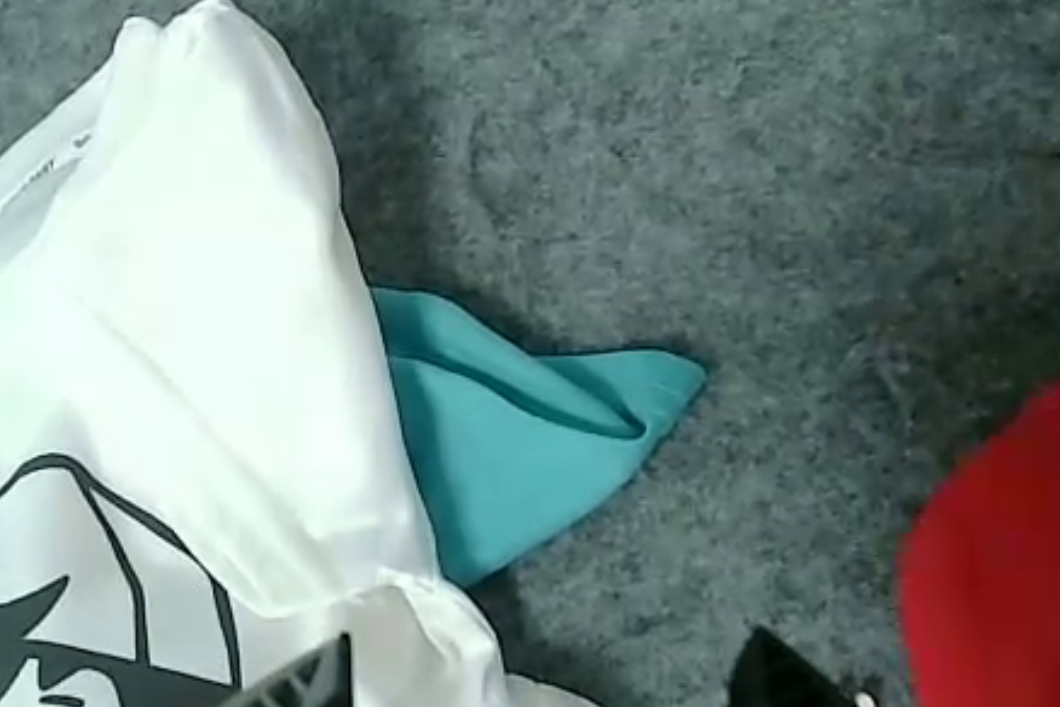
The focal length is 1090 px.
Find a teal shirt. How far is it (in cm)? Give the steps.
Pixel: (519, 432)
Edges: (479, 581), (534, 353)
Apparent size = √((534 - 479)² + (581 - 353)²) = 235 px
Physical size ≈ 5.9 cm
Distance = focal length · physical size / apparent size = 1090 · 5.9 / 235 = 27.4 cm
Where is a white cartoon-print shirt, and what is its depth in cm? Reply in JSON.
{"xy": [37, 521], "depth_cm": 26.5}
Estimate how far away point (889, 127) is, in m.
0.266
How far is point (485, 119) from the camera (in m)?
0.297
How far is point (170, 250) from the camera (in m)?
0.262
